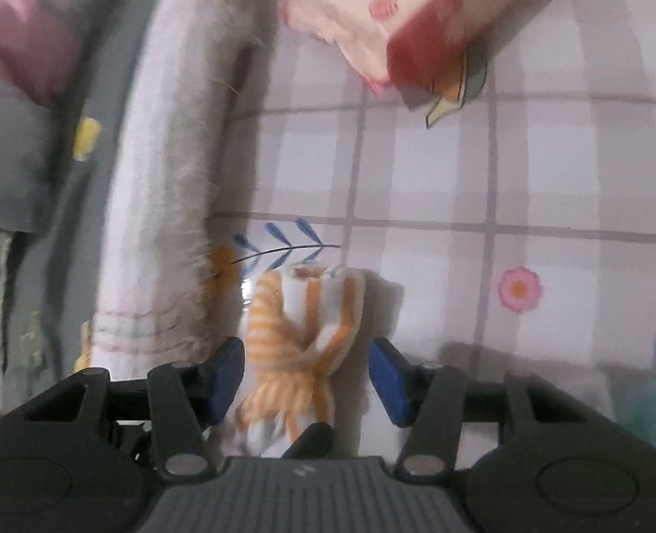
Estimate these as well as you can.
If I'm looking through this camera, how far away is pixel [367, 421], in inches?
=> around 8.2 inches
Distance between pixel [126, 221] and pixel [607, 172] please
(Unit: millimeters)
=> around 286 millimeters
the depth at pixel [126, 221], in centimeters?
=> around 24.4 centimeters
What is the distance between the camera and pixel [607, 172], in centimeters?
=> around 16.2 centimeters
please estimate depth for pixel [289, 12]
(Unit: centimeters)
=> around 26.4 centimeters
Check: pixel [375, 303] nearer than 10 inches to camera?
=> yes
